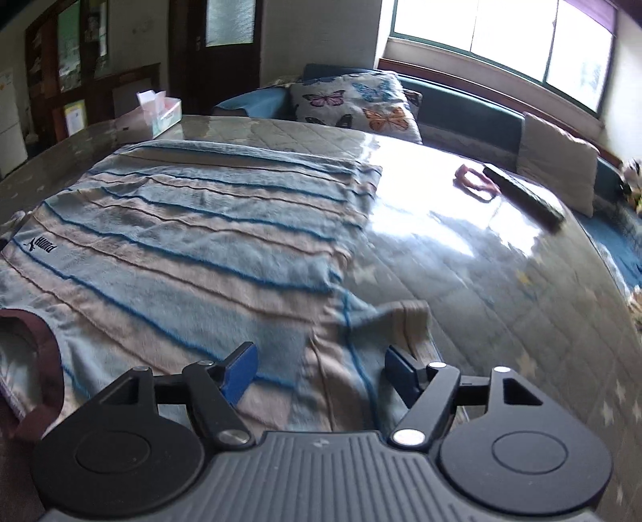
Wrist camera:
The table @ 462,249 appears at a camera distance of 26.3 cm.
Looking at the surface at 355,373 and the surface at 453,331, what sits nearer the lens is the surface at 355,373.
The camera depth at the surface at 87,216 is 25.8 cm.
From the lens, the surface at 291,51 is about 153.4 cm away.
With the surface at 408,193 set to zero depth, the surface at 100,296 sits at -15.5 cm.
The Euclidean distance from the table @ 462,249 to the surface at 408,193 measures 10.7 cm.
